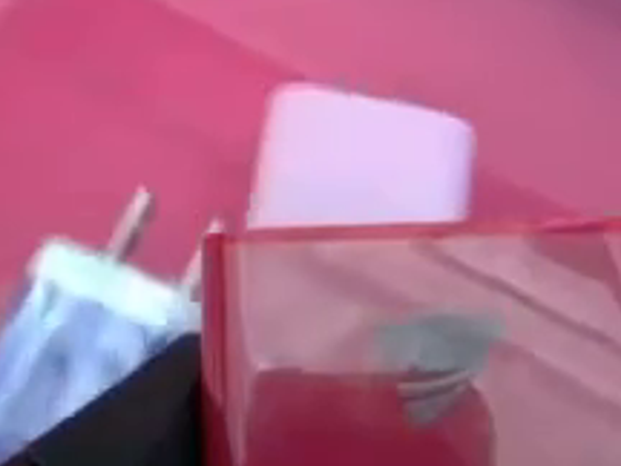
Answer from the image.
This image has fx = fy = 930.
Given the flat glossy red block seen at [438, 458] and the spot at pixel [464, 58], return the one closer to the camera.
flat glossy red block seen at [438, 458]

Estimate the distance from the camera to the spot at pixel [355, 352]. Answer in inches. Leave out the unit.
3.2

distance the spot at pixel [355, 352] and the flat glossy red block seen at [438, 458]
Answer in inches. Leave out the unit.
0.5

What is the distance between the camera and the spot at pixel [547, 323]? Answer in inches. Leave out the unit.
3.2

I want to know how far the spot at pixel [251, 44] is from the camera. Answer in inches. Leave out the unit.
8.5

